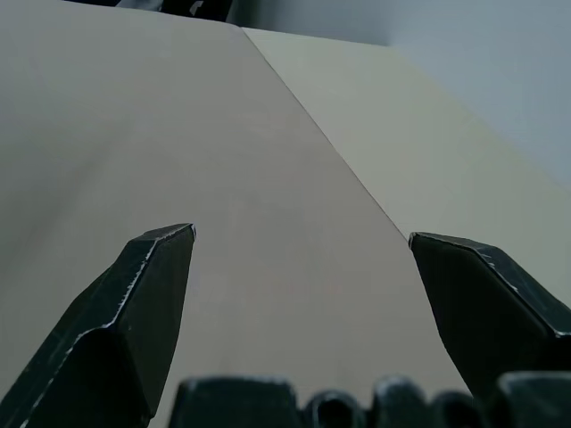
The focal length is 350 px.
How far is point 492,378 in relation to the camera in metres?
0.068

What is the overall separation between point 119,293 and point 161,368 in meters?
0.021

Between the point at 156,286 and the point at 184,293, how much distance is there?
0.077 feet

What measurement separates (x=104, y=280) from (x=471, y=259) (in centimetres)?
7.3

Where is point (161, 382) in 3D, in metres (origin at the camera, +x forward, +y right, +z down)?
(0.072, -0.025, 0.035)

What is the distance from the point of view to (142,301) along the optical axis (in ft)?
0.211

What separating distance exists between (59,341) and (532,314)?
0.078m

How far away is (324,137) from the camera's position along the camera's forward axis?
16.08 inches

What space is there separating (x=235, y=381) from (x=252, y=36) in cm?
64.4

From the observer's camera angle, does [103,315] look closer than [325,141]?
Yes

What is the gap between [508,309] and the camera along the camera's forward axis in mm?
64

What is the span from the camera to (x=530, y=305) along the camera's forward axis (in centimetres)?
6.0

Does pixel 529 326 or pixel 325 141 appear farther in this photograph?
pixel 325 141

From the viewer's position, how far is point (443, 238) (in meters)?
0.086

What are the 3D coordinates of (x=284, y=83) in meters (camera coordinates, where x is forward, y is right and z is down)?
(0.503, 0.005, -0.186)

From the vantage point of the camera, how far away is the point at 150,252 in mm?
71

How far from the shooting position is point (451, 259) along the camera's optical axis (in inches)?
3.17

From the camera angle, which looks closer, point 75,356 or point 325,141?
point 75,356

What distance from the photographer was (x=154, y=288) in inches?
2.77

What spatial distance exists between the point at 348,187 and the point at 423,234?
24.9 centimetres

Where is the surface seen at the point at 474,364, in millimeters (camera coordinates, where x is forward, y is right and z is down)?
(74, 41, 32)
